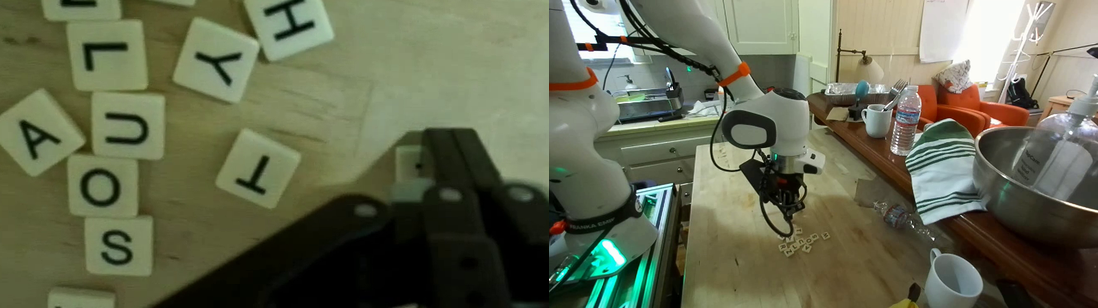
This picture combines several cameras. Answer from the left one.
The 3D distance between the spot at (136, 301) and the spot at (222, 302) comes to 4.2 inches.
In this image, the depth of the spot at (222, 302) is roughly 3.8 inches.
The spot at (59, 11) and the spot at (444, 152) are 4.0 inches apart.
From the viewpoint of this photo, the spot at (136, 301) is 7.7 inches away.
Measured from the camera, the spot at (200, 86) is 6.4 inches away.
